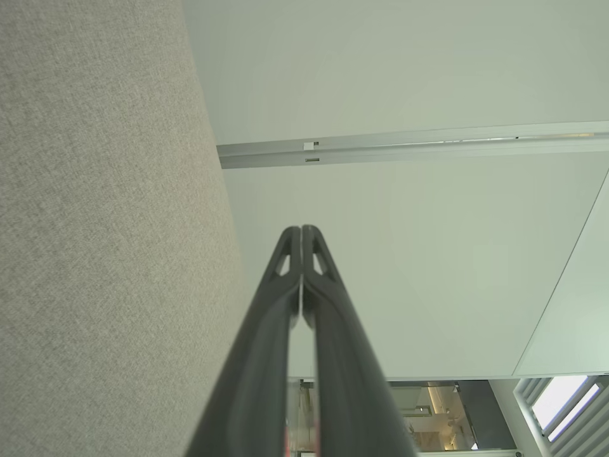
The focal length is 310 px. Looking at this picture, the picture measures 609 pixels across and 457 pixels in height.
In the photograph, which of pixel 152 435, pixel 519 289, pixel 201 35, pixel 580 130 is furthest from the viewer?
pixel 519 289

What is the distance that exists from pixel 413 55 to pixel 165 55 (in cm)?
53.2

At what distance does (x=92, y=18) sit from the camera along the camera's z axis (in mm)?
182

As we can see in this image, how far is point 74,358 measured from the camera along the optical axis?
0.556 ft

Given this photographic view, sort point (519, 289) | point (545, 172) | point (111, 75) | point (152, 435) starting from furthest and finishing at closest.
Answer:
point (519, 289)
point (545, 172)
point (152, 435)
point (111, 75)

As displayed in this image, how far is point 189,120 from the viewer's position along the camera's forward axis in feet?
1.066

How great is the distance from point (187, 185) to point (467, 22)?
630 millimetres

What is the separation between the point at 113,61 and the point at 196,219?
16.5 centimetres

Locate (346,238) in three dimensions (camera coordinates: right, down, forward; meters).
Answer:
(0.124, 0.028, 0.904)

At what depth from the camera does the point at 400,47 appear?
61.3cm

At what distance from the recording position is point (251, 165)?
782 millimetres

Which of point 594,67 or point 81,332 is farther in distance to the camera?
point 594,67

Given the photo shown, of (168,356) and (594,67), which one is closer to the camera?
(168,356)

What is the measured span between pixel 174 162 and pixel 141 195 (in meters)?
0.065

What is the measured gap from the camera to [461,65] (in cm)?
62.8

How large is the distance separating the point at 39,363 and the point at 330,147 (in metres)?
0.677

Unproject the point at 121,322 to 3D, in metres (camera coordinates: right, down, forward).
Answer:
(-0.125, 0.064, 0.207)

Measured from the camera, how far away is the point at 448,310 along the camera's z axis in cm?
103.6

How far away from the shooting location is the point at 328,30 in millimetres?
600

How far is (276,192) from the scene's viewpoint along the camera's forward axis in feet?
2.719

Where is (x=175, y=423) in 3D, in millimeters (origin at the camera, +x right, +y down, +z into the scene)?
(-115, 174, 273)

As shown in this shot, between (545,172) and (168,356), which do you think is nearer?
(168,356)

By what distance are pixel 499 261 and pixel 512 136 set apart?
37.7 centimetres
